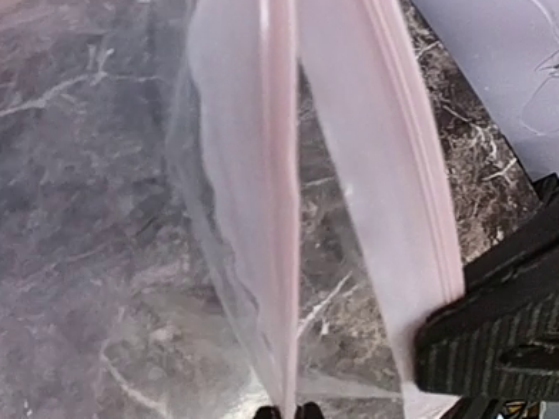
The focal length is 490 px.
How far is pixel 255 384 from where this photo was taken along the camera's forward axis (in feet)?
0.964

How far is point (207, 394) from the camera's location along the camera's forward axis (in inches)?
10.89

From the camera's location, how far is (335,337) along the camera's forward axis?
0.336 metres

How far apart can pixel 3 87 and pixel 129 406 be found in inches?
8.03

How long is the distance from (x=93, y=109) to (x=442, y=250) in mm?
267

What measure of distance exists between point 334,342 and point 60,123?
233mm

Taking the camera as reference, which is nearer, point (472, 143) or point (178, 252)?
point (178, 252)

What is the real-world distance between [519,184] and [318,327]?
1.120 feet

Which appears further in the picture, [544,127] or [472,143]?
[544,127]

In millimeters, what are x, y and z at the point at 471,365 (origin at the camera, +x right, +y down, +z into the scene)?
(34, 28, 79)

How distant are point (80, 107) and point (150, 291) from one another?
0.123 meters

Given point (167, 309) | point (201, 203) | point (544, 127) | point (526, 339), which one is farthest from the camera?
point (544, 127)

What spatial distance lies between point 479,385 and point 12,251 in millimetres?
245

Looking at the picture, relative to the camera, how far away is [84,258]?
0.264 metres

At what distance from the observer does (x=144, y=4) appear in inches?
13.20

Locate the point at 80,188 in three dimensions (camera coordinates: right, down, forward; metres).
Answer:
(-0.118, -0.011, 0.274)

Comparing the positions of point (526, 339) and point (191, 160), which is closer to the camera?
point (526, 339)

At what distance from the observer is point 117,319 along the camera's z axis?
26.3 centimetres

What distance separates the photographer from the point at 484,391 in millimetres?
83

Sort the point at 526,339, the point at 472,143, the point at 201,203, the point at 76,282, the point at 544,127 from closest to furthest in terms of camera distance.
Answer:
the point at 526,339, the point at 76,282, the point at 201,203, the point at 472,143, the point at 544,127

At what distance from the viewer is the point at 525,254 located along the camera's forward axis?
7.8 centimetres

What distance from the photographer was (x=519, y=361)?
81mm

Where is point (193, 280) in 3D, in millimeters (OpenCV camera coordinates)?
(-52, 43, 295)
